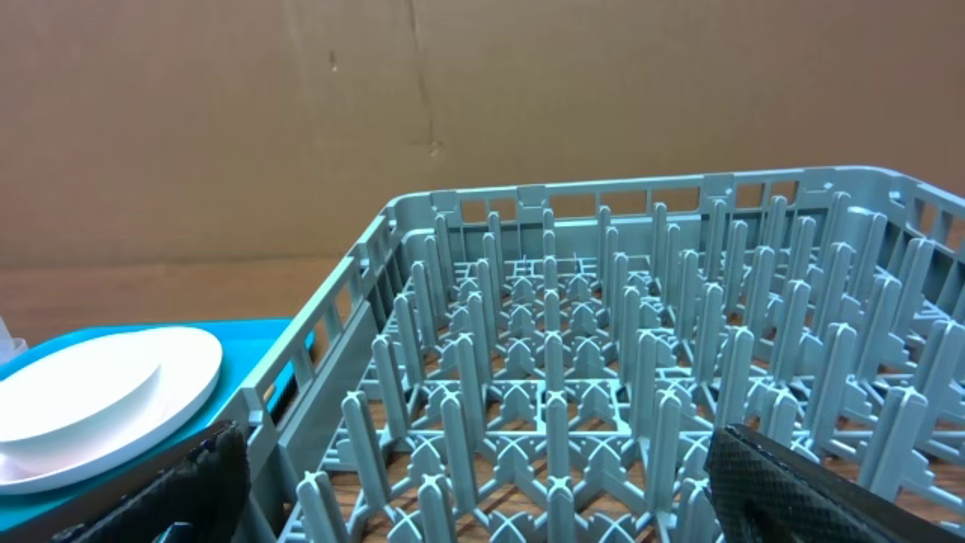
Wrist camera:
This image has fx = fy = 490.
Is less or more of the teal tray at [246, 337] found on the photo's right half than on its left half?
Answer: less
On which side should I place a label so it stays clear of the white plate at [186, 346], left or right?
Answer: right
